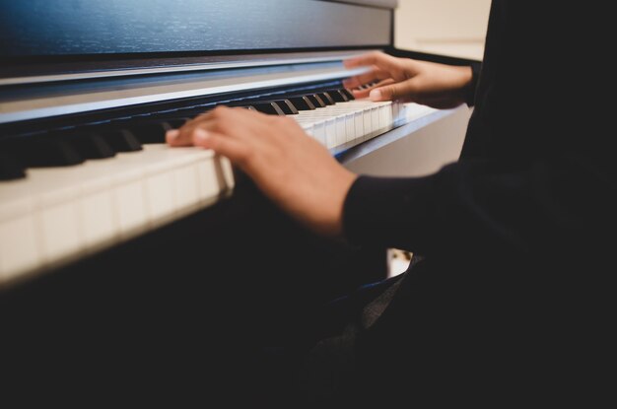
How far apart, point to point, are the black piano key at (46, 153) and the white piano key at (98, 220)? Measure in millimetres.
59 mm
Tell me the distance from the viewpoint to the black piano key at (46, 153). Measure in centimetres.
43.5 cm
